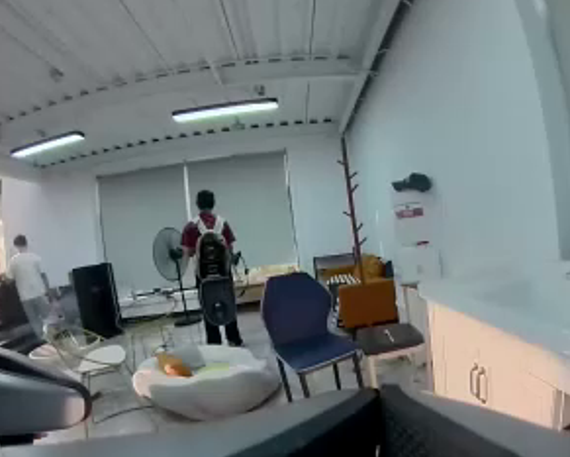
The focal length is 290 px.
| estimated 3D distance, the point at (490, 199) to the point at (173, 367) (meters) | 2.18 |
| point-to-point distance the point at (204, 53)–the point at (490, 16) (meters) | 2.67 |
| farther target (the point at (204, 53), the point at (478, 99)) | point at (204, 53) |
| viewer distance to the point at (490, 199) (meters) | 1.20 |
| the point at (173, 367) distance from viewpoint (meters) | 1.92 |
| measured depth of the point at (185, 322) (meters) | 4.55 |
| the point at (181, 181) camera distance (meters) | 4.79 |
